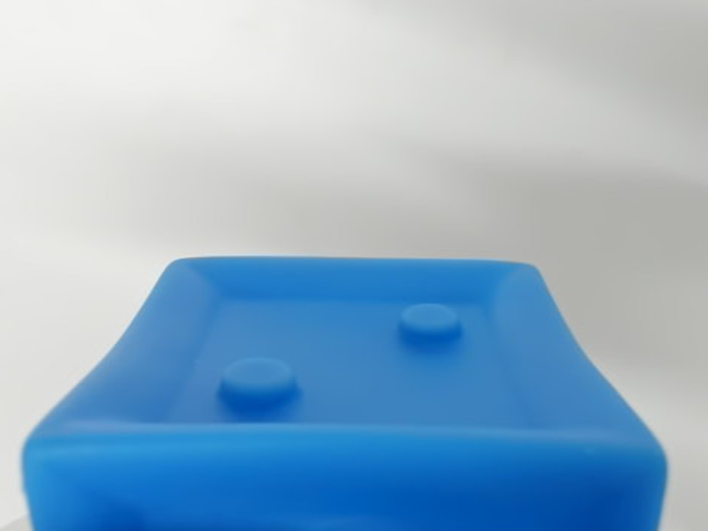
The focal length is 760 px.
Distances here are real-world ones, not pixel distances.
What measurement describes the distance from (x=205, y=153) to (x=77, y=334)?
0.072 metres

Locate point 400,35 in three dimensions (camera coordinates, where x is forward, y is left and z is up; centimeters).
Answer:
(21.2, -1.3, 6.5)

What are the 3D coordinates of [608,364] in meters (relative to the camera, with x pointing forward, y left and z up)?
(0.239, -0.080, -0.031)

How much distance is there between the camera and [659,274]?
230 millimetres

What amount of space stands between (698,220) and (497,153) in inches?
2.50

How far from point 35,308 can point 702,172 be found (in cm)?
20.6

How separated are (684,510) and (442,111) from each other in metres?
0.157

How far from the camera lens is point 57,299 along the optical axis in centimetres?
23.7

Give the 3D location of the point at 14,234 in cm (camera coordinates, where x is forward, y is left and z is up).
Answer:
(23.2, 10.2, 0.9)

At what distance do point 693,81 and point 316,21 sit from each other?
0.107 metres

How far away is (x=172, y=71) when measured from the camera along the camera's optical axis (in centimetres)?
21.7

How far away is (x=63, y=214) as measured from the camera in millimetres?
230

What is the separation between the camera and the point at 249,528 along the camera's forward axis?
70mm

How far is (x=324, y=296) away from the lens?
0.334ft

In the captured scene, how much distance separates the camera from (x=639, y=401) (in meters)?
0.242

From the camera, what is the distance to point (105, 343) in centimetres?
24.1

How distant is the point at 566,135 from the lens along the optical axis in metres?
0.219
